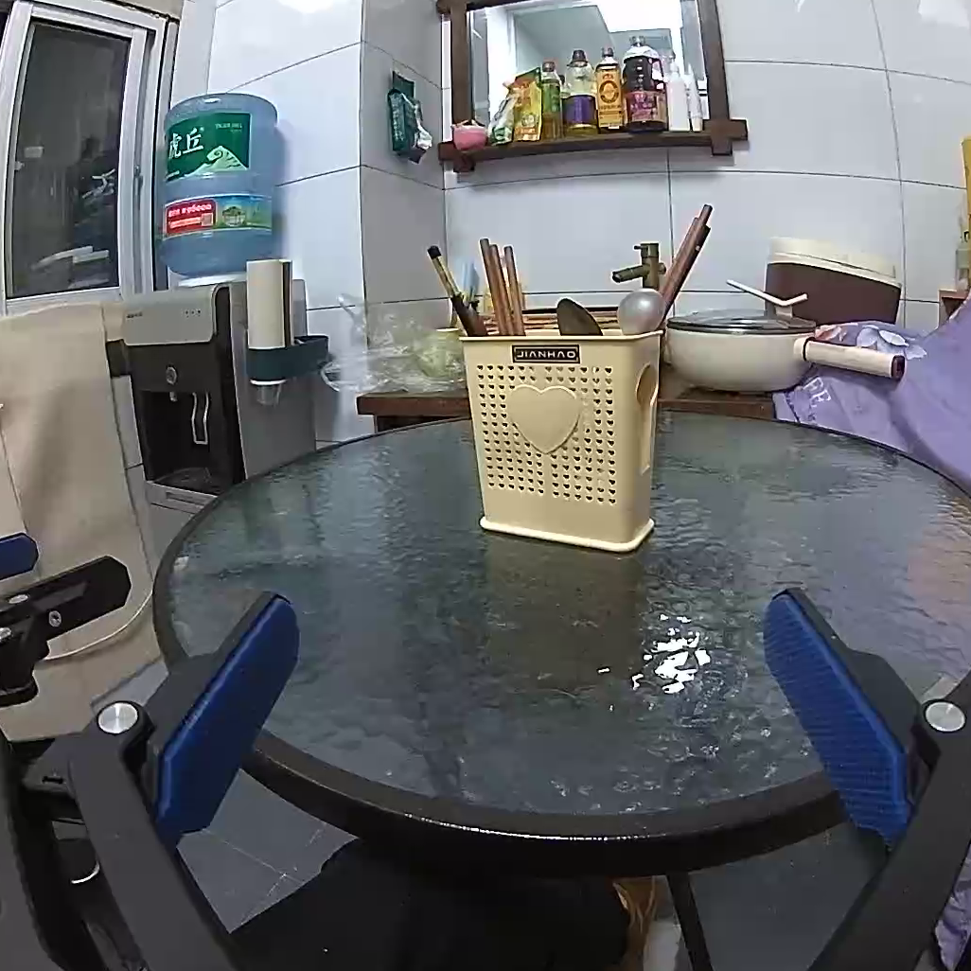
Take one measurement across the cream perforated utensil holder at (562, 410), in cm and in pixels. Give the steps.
Actual size ≈ 15.6 cm
Opposite edges: (561, 335), (566, 543)
Apparent size = √((566 - 561)² + (543 - 335)²) = 208 px
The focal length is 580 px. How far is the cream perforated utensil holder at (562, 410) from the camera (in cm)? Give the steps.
Depth = focal length · actual size / apparent size = 580 · 15.6 / 208 = 43.5 cm
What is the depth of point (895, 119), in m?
1.082
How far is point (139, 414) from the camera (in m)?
1.075
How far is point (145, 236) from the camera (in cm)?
111.0
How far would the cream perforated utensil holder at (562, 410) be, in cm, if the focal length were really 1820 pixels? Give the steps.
Depth = focal length · actual size / apparent size = 1820 · 15.6 / 208 = 136.5 cm
